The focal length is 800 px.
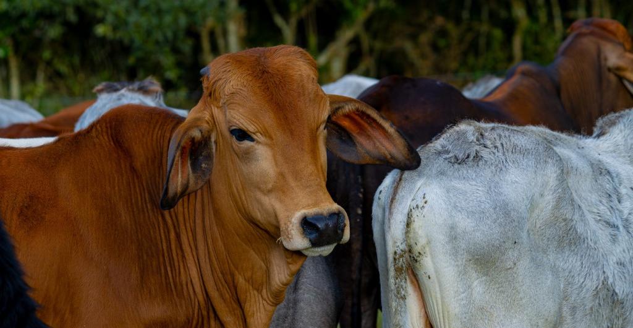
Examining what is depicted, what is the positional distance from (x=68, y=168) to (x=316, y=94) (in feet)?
4.19

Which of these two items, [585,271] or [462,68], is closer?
[585,271]

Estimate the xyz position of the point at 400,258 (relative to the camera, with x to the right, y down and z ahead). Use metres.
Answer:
(0.41, 0.46, 3.89)

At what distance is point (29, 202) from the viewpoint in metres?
3.78

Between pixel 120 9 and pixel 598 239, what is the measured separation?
11.9 meters

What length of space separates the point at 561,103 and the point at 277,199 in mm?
4456

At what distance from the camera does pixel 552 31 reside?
1850 centimetres

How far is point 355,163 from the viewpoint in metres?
4.47

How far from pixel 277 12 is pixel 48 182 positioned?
1509 cm

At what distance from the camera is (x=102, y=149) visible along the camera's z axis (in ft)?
13.3

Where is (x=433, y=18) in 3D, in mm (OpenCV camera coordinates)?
(2817, -3500, 19141)

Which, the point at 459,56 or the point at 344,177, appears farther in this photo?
the point at 459,56

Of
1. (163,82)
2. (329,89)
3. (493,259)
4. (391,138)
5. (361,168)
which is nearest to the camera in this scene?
(493,259)

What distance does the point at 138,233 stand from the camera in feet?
12.9

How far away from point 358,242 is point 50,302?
6.61 ft

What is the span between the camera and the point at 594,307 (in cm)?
390

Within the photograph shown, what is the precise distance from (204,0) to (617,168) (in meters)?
11.4

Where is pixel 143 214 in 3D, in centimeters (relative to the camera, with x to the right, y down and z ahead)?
(-87, 25, 402)

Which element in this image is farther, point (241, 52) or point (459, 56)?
point (459, 56)

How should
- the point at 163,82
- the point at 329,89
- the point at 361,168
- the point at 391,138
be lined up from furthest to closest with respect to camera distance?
the point at 163,82 > the point at 329,89 > the point at 361,168 > the point at 391,138

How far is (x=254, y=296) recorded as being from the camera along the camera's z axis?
4078mm

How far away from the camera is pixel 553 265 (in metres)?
3.80

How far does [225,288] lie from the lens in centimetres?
410
